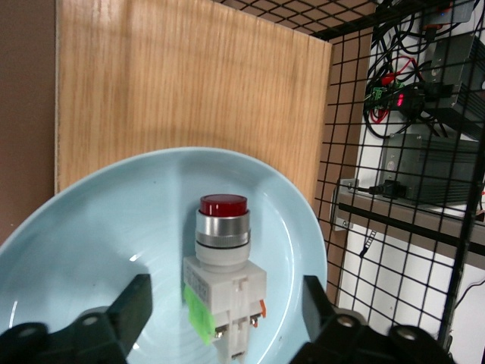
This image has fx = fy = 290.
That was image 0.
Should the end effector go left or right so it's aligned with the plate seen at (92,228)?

left

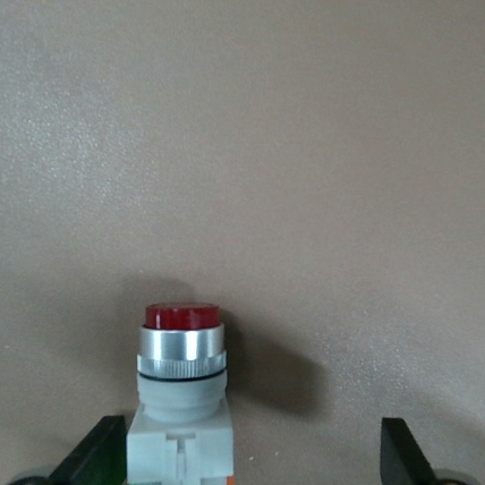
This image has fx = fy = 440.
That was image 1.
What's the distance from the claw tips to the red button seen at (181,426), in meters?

~0.043 m

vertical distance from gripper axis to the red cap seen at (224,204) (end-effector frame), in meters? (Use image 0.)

up 0.055 m

